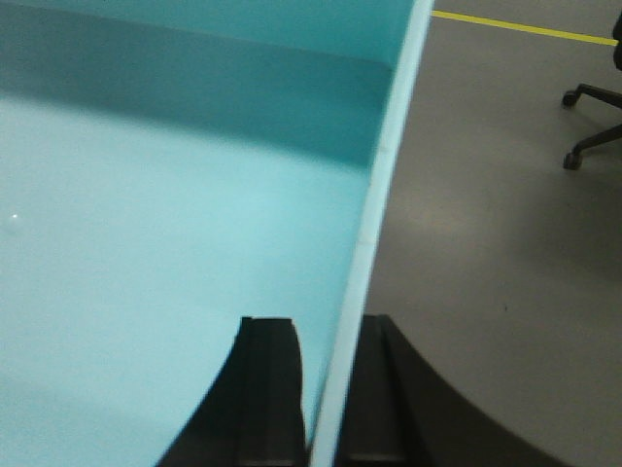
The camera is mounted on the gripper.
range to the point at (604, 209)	1.55 meters.
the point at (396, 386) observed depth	0.09 meters.
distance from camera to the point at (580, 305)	1.38 meters.
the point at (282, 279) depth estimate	0.21 meters.
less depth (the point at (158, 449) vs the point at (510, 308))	The point at (158, 449).
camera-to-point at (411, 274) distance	1.44 meters.
